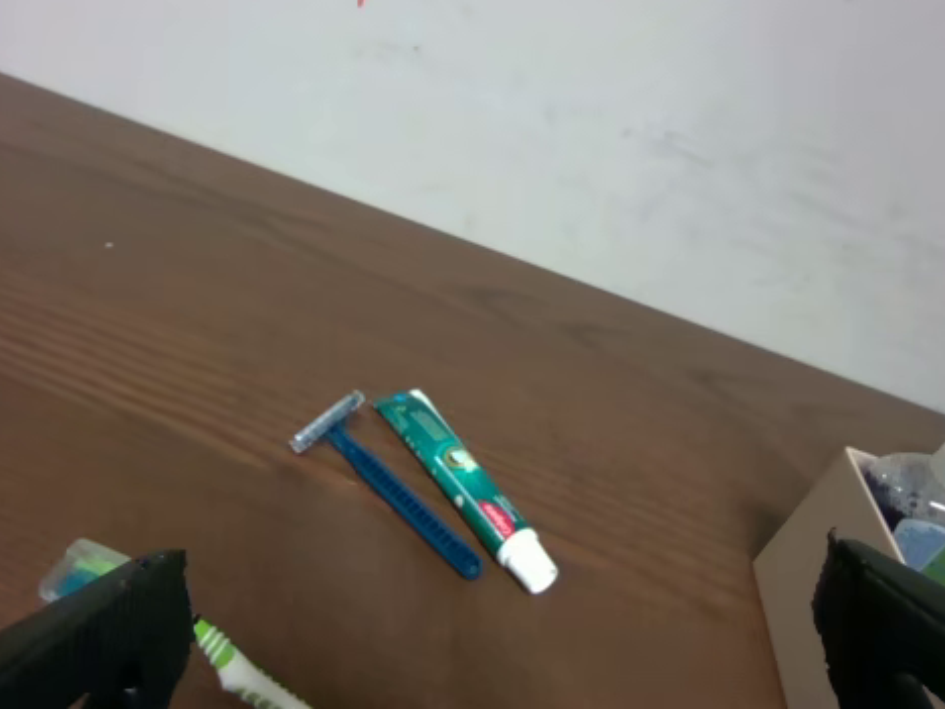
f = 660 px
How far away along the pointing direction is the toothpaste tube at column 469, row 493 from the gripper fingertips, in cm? 18.9 cm.
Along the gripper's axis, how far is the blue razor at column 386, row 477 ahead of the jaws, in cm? 19.5 cm.
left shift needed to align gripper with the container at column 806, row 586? No.
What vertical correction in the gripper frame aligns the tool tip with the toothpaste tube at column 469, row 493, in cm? Down by 13.5 cm.
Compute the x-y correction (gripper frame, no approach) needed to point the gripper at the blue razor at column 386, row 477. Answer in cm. Left by 5.3 cm, down by 13.1 cm.
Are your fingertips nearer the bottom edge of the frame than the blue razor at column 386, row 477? Yes.
